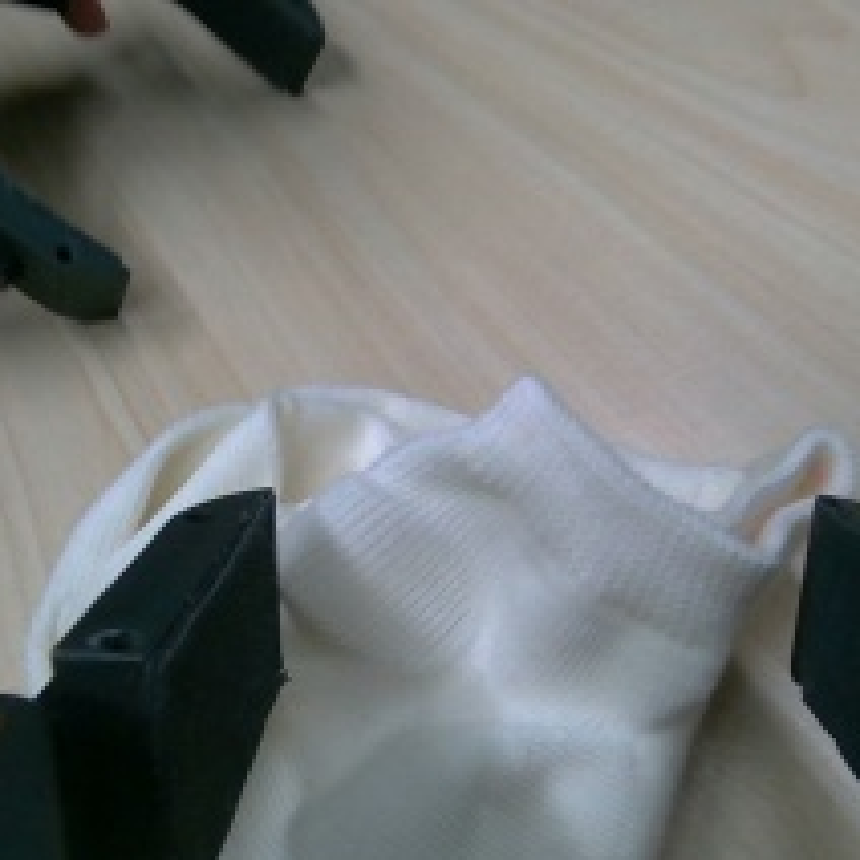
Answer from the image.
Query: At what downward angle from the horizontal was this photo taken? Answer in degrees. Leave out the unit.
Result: 50
